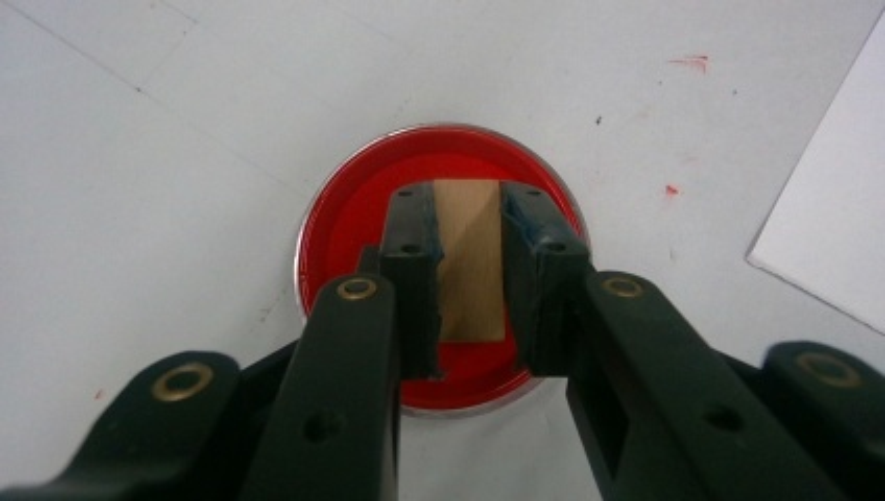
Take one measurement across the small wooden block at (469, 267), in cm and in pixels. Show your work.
Actual size ≈ 3.7 cm
Opposite edges: (466, 181), (472, 342)
Size in the image = sqrt((472 - 466)^2 + (342 - 181)^2) = 161 px
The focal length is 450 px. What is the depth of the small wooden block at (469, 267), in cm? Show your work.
Distance from the camera = focal length * actual size / size in the image = 450 * 3.7 / 161 = 10.3 cm
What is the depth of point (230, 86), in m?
0.148
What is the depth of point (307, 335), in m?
0.066
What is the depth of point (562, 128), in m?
0.139
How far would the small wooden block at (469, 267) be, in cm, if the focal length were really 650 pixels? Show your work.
Distance from the camera = focal length * actual size / size in the image = 650 * 3.7 / 161 = 14.9 cm
